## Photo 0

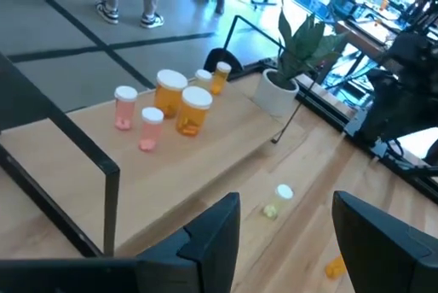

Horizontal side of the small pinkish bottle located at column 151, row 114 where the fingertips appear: right
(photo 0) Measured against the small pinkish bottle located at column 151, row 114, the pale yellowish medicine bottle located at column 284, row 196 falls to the right in the image.
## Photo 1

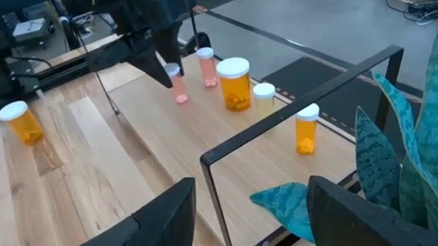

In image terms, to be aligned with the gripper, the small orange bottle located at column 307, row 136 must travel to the left.
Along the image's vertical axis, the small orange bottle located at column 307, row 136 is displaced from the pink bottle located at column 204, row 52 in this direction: down.
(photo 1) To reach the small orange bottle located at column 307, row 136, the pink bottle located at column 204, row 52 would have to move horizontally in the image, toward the right.
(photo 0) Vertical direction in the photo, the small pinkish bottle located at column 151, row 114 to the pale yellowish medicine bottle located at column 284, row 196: down.
